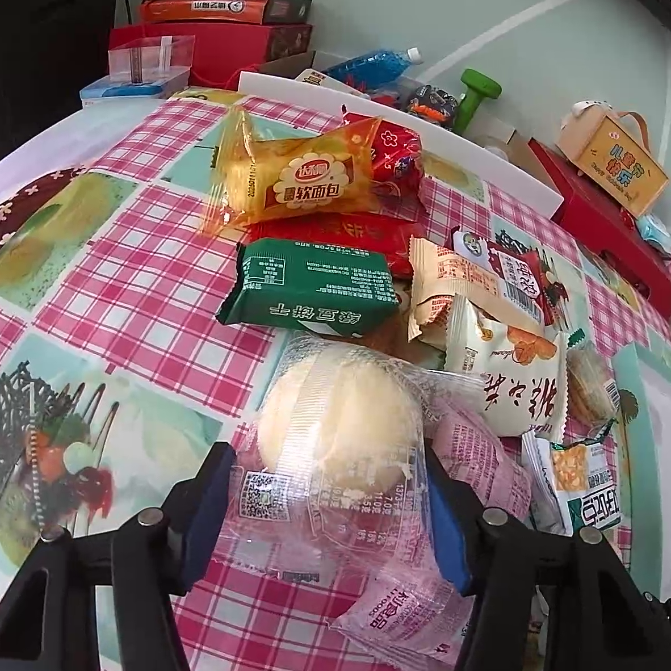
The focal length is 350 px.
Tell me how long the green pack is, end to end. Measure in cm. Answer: 7.1 cm
